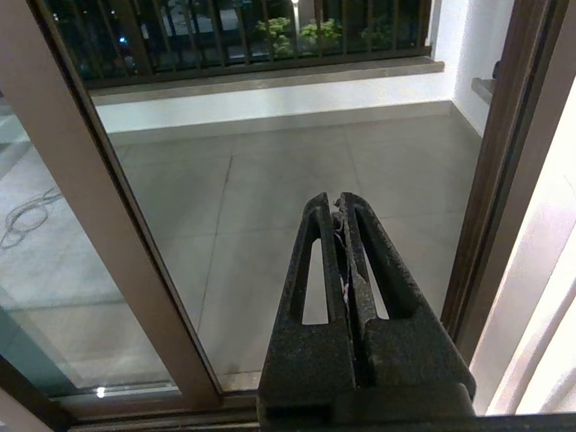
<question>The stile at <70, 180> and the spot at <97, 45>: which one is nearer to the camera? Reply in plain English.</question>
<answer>Between the stile at <70, 180> and the spot at <97, 45>, the one more in the foreground is the stile at <70, 180>.</answer>
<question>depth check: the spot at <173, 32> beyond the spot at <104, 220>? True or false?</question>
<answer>True.</answer>
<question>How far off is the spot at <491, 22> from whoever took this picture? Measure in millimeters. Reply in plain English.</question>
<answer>The camera depth at the spot at <491, 22> is 1719 mm.</answer>
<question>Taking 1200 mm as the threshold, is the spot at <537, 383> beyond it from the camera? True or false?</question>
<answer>False.</answer>
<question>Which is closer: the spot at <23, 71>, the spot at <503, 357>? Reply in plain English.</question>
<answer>Comparing how far the spot at <23, 71> and the spot at <503, 357> are from the camera, the nearer is the spot at <23, 71>.</answer>
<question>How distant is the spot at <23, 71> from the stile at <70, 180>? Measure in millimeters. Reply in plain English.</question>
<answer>The direct distance between the stile at <70, 180> and the spot at <23, 71> works out to 158 mm.</answer>
